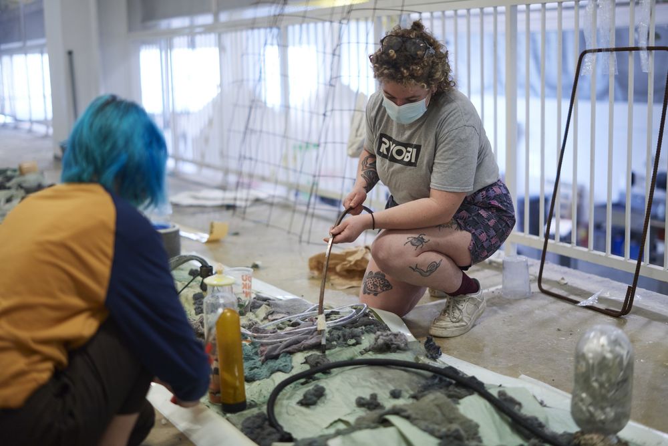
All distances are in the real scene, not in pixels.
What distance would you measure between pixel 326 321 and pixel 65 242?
126cm

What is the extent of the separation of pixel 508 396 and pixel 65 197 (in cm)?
119

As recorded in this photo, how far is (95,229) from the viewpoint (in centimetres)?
133

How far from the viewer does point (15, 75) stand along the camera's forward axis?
8.61 metres

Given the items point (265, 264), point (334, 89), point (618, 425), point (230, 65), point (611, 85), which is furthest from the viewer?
point (230, 65)

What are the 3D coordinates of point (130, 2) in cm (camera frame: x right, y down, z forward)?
(-202, -218, 701)

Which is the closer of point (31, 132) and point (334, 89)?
point (334, 89)

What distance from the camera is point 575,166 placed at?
2.98 metres

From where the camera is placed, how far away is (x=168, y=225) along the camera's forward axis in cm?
344

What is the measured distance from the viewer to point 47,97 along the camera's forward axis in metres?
8.05

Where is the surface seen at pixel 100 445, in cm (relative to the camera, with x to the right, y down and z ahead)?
(-49, 47, 149)

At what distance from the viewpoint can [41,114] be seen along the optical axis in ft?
27.6

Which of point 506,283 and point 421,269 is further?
point 506,283

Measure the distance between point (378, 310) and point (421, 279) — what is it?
0.21 meters

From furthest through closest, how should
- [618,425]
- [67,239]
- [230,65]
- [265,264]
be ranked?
[230,65], [265,264], [618,425], [67,239]

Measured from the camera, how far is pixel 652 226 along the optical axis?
472 centimetres

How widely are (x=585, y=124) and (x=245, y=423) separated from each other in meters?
4.95

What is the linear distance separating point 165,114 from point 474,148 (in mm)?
4715

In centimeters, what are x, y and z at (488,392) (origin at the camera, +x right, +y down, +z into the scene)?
(39, 43, 180)

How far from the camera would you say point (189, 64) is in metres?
5.96

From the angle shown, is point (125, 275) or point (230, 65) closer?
point (125, 275)

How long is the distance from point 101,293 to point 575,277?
7.79 ft

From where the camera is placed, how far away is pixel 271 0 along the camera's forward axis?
16.3 feet
